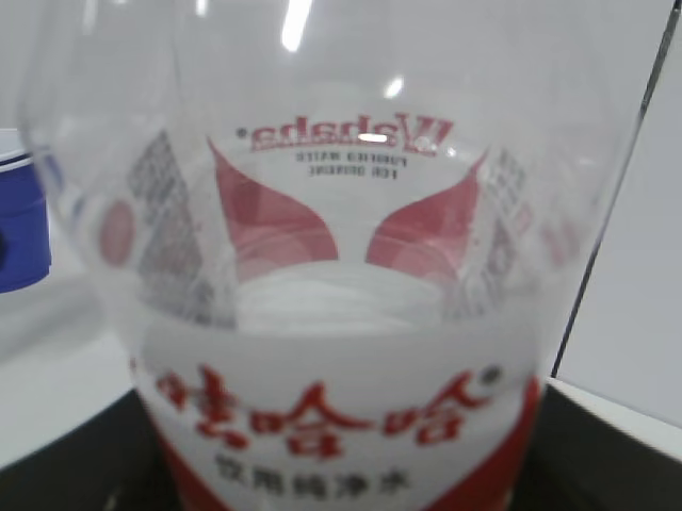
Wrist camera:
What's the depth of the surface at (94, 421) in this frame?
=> 0.077 meters.
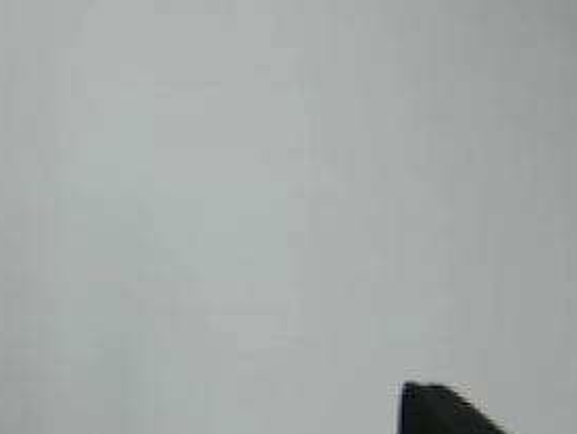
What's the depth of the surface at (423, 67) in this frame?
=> 0.481 meters.
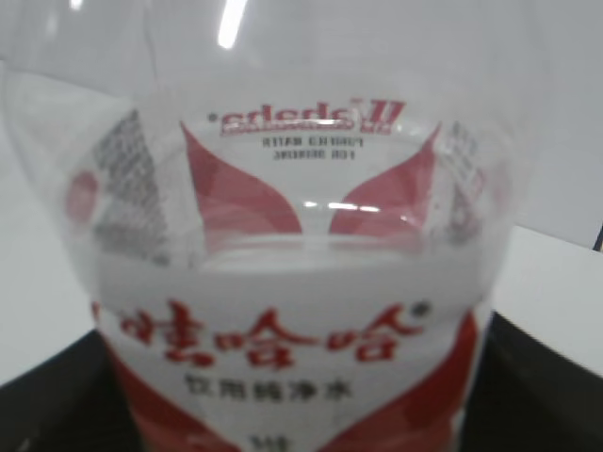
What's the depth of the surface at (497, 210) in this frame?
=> 0.297 meters.
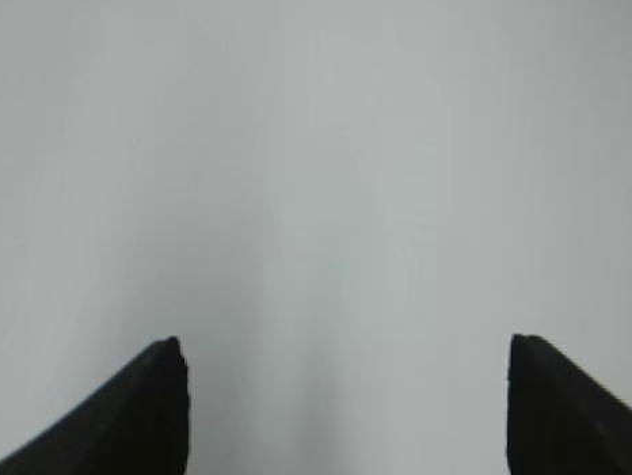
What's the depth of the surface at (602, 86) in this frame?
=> 0.418 meters.
